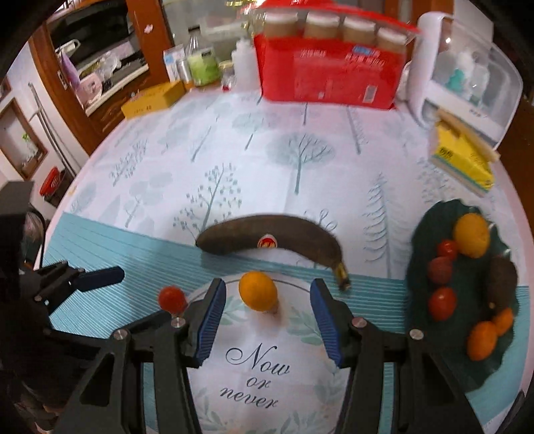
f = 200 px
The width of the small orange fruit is 3.2 centimeters.
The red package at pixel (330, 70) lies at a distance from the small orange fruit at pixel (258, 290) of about 36.3 centimeters.
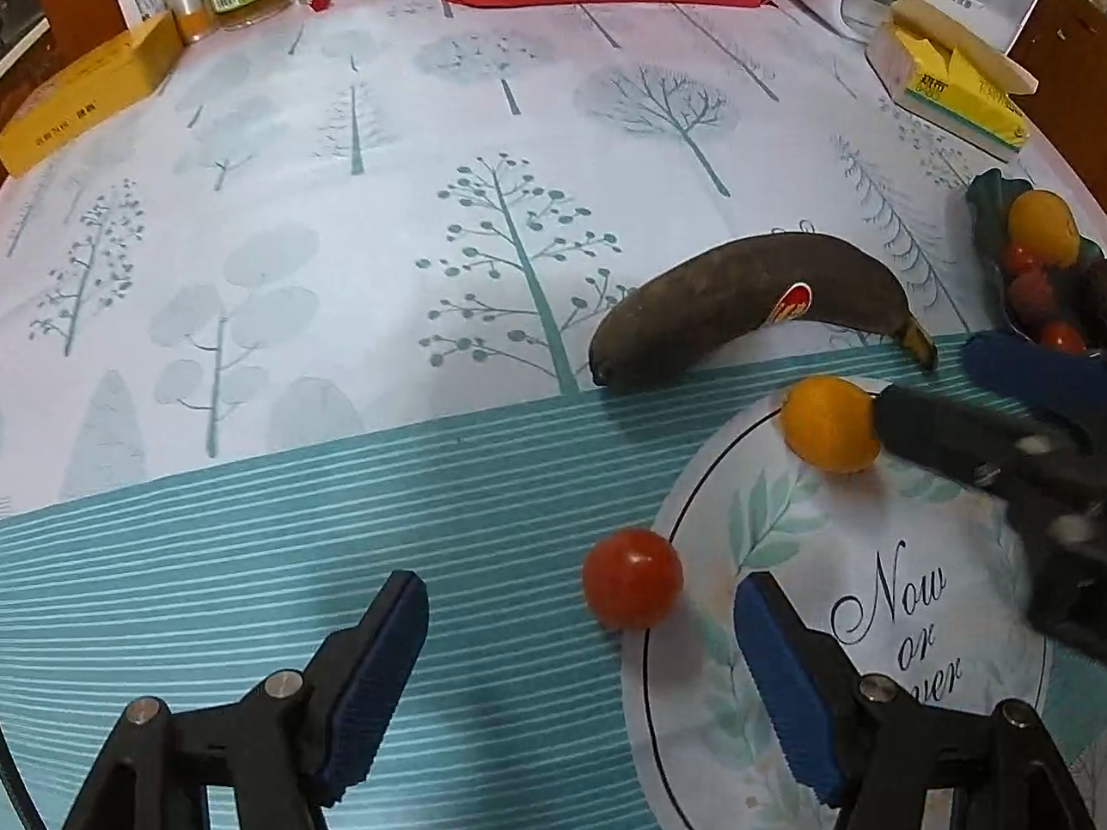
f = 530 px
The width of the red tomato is 2.6 centimeters.
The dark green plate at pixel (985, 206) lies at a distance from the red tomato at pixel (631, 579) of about 30.5 centimeters.
